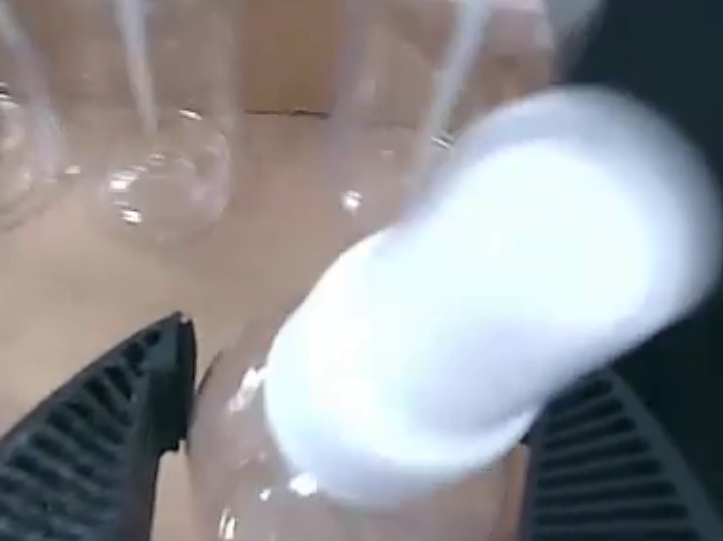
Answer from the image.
<question>Which is the more distant of the spot at pixel (363, 82) and the spot at pixel (241, 263)? Use a full sentence.</question>
<answer>Between the spot at pixel (241, 263) and the spot at pixel (363, 82), the one that lies farther from the camera is the spot at pixel (241, 263).</answer>
<question>Find the distance between the spot at pixel (178, 273) and the camera. In inches, please. Use a full sentence.</question>
<answer>The camera sees the spot at pixel (178, 273) at a depth of 7.9 inches.</answer>
<question>Is the spot at pixel (290, 71) nearer than 4 inches to the camera or not? (yes/no)</question>
<answer>no</answer>
<question>In this picture, how far from the camera is the spot at pixel (330, 256) in inches? Use a full sentence.</question>
<answer>The estimated depth of the spot at pixel (330, 256) from the camera is 8.1 inches.</answer>
<question>what depth is the spot at pixel (306, 145) at
In inches, please. Use a full sentence.</question>
<answer>In camera coordinates, the spot at pixel (306, 145) has a depth of 8.6 inches.</answer>
